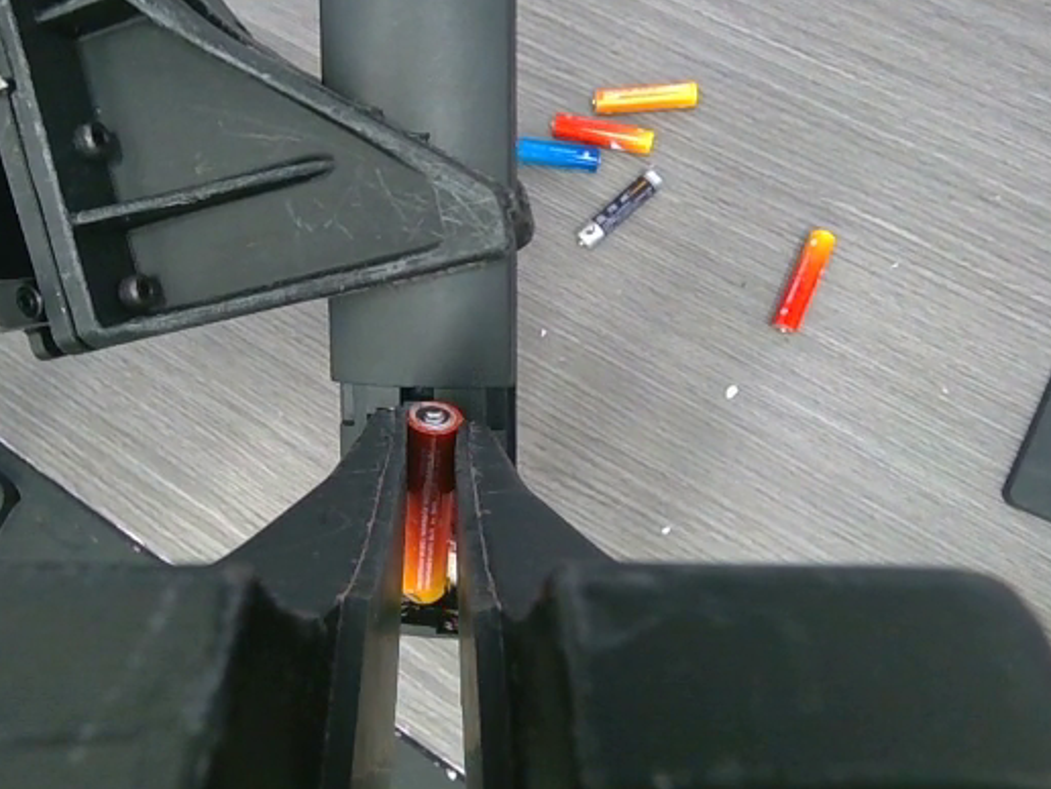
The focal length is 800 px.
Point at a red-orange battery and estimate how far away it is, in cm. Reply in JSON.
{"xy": [434, 425], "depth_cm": 13.4}
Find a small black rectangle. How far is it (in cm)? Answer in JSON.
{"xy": [1049, 482], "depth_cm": 29.7}
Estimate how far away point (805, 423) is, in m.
0.32
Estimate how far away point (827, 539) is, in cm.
31.0
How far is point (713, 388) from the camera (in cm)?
32.5
